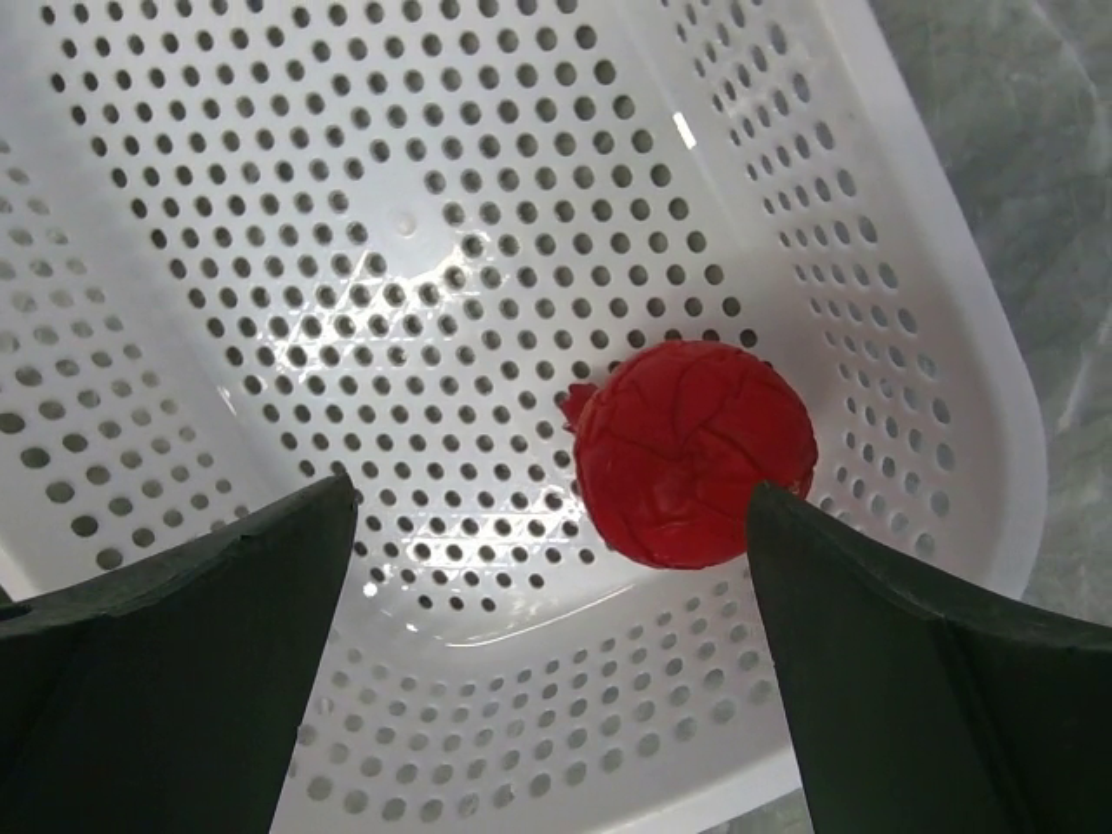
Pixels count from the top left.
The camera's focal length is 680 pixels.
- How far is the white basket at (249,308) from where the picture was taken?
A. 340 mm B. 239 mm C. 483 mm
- B. 239 mm
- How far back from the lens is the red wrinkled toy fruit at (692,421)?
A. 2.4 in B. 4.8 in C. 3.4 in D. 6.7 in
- D. 6.7 in
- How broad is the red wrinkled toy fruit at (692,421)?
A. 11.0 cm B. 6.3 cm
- B. 6.3 cm
